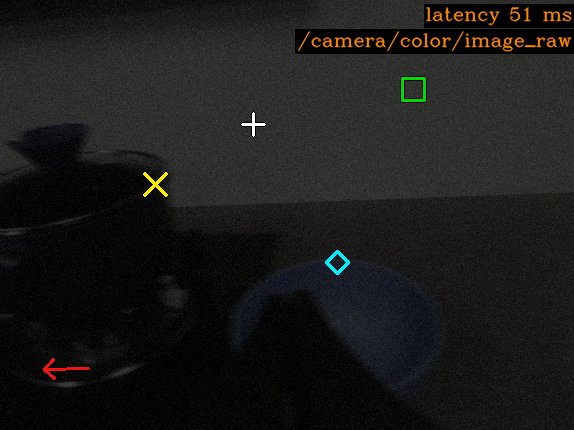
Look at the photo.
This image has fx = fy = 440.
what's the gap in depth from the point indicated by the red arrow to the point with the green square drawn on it 21.2 centimeters
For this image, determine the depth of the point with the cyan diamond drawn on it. 38.7 centimeters
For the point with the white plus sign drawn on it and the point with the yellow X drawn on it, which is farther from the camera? the point with the white plus sign drawn on it
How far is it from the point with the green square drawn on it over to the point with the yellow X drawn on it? 37.9 centimeters
